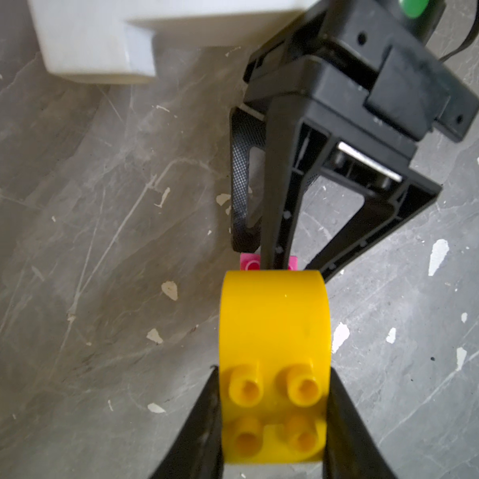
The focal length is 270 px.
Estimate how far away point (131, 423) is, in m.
0.173
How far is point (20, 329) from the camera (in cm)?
16.9
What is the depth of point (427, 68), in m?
0.096
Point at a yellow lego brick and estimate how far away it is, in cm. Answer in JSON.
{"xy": [293, 336], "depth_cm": 7.3}
